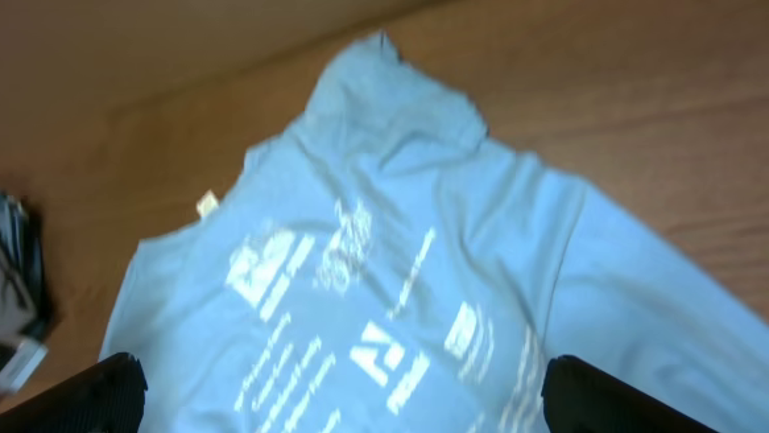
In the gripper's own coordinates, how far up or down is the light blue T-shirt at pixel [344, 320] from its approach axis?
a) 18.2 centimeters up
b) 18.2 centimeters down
b
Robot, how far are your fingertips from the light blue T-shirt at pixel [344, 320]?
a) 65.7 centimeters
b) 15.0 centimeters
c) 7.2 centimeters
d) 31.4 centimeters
d
